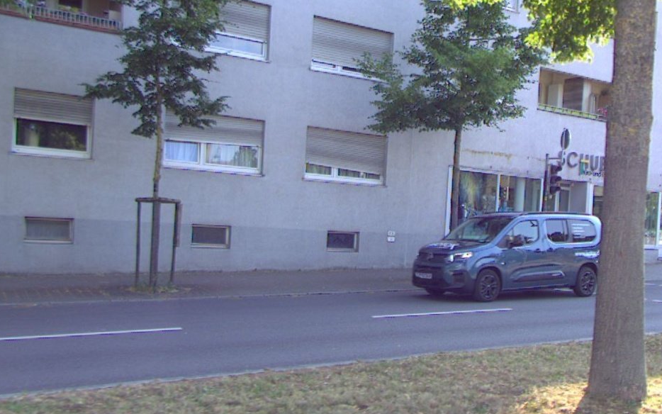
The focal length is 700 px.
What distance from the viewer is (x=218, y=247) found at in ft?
56.2

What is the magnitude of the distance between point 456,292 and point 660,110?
1494 centimetres

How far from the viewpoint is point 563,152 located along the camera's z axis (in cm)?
2252

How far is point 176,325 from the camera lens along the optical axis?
9466mm

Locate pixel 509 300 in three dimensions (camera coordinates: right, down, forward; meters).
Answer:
(3.40, 1.71, 13.07)

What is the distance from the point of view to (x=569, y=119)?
74.0 feet

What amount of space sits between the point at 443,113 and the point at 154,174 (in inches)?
362

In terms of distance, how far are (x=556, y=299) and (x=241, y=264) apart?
305 inches

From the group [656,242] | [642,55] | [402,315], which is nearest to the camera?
[642,55]

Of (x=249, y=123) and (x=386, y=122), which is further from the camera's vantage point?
(x=249, y=123)

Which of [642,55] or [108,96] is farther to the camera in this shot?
[108,96]

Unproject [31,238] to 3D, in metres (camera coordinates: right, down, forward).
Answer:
(-6.33, 0.65, 15.23)

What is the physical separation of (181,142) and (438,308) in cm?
825

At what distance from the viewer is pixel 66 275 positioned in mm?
14909

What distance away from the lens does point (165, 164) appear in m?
16.5

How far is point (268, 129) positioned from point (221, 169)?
5.16 feet

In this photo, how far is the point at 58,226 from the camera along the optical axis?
15.6 metres

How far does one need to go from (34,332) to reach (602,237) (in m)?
6.89

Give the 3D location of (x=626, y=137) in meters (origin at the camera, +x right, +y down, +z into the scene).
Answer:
(2.16, -0.49, 5.01)

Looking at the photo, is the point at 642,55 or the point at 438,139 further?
the point at 438,139

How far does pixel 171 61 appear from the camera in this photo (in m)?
13.4

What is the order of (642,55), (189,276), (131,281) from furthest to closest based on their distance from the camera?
(189,276) → (131,281) → (642,55)

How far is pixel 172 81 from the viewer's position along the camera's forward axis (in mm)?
14852
